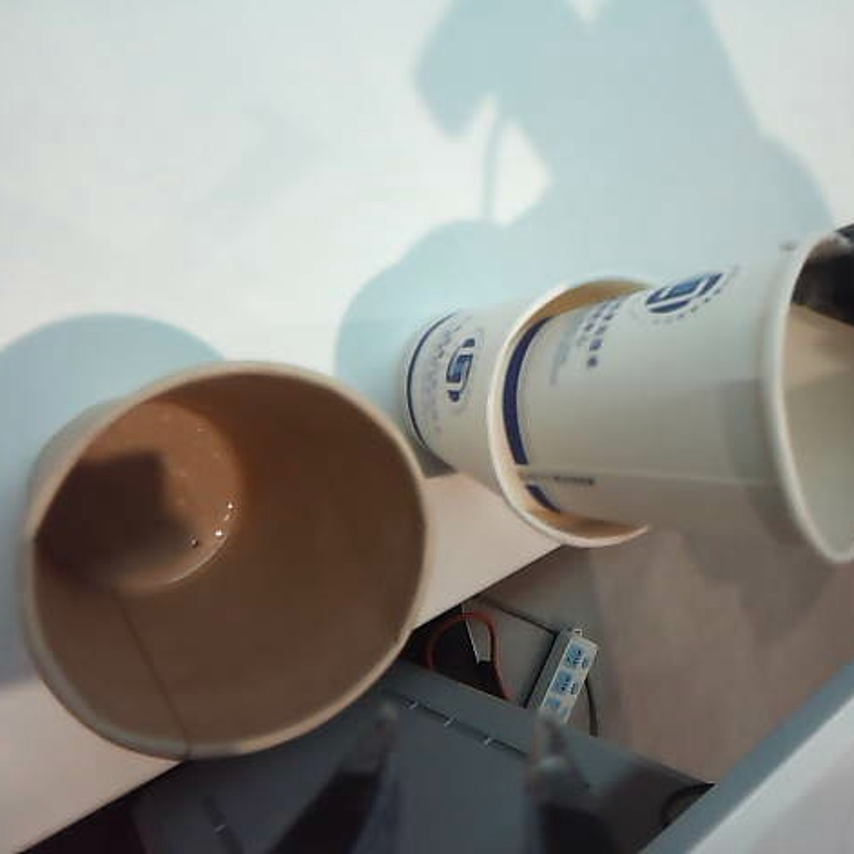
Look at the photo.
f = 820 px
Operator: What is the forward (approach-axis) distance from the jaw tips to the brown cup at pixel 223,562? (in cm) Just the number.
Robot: 12.3
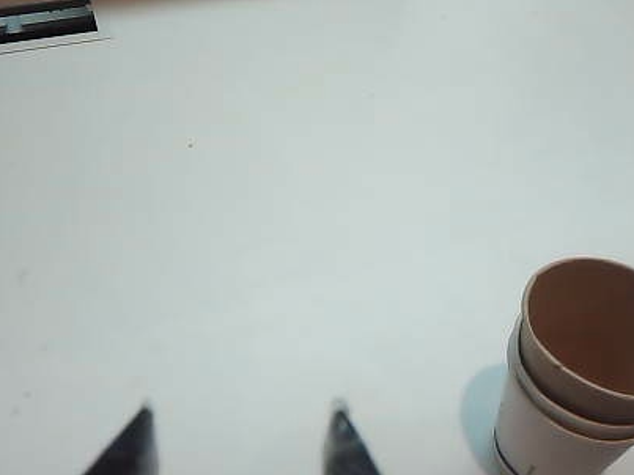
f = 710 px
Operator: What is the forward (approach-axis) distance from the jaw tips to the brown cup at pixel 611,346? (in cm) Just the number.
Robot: 20.5
